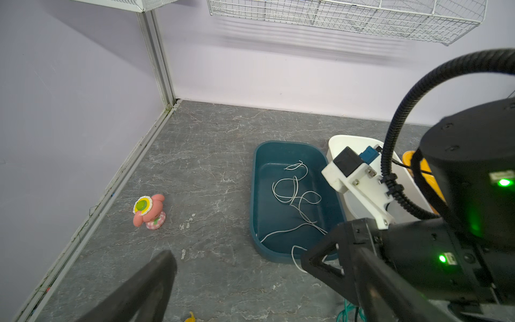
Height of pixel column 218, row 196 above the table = 0 cm
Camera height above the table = 34 cm
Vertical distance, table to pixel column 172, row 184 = 0 cm
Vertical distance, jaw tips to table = 24 cm
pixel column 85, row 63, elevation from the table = 19 cm
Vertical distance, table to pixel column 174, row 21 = 21 cm
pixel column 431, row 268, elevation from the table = 20 cm
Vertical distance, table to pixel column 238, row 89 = 4 cm
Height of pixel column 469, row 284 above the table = 21 cm
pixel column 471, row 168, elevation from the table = 28 cm
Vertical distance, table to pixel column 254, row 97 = 2 cm
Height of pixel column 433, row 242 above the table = 21 cm
